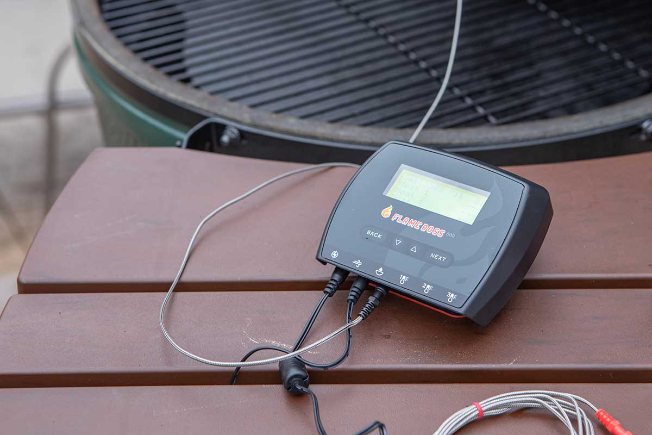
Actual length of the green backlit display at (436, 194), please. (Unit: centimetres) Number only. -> 6.2
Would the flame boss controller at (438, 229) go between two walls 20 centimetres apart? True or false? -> True.
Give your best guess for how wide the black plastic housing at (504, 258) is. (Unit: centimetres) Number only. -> 13.5
